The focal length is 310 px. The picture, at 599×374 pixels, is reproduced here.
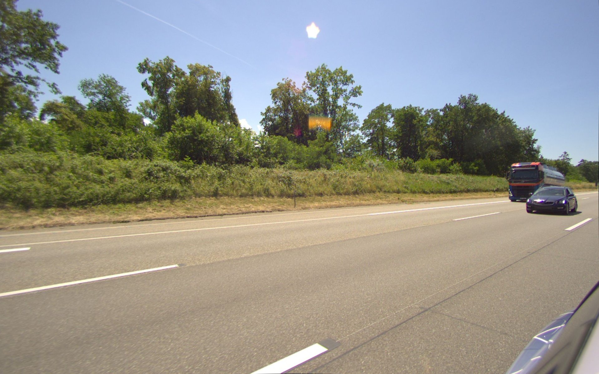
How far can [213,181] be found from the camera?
17608 millimetres

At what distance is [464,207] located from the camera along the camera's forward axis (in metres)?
20.0

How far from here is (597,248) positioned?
7.16 metres

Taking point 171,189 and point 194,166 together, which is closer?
point 171,189

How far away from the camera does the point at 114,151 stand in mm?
23310

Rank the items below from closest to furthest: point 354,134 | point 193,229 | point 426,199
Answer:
point 193,229, point 426,199, point 354,134

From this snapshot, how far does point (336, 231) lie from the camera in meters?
9.66

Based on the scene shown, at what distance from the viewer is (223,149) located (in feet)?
66.9

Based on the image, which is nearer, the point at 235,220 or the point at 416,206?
the point at 235,220

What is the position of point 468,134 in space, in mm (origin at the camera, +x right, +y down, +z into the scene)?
(38978, -10557, 69981)

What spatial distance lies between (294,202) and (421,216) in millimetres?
7430

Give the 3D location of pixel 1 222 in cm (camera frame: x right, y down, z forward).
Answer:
(-948, 123, 998)

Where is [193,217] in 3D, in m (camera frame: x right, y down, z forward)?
(-4.42, 1.43, 13.42)

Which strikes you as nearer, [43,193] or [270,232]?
[270,232]

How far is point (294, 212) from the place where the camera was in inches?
640

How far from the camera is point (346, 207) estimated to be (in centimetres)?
1963

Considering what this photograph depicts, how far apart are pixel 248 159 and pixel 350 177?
28.1 feet

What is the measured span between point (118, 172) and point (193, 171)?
3745mm

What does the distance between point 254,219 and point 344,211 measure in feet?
19.8

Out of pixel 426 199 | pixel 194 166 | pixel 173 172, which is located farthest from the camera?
pixel 426 199

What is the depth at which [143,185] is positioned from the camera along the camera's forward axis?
47.9 feet

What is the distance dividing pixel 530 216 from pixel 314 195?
1169 cm

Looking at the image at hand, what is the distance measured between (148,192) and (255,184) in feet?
20.3
